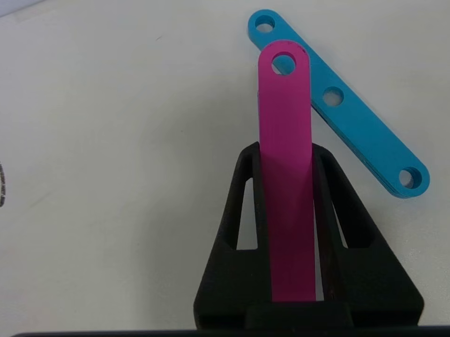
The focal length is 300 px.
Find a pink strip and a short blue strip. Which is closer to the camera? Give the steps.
Pink strip: at (285, 140), depth ≈ 11.5 cm
Short blue strip: at (365, 135), depth ≈ 13.8 cm
Comparison: 11.5 < 13.8
Answer: pink strip
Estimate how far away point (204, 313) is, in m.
0.06
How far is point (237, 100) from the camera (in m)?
0.15
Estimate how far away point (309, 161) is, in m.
0.12
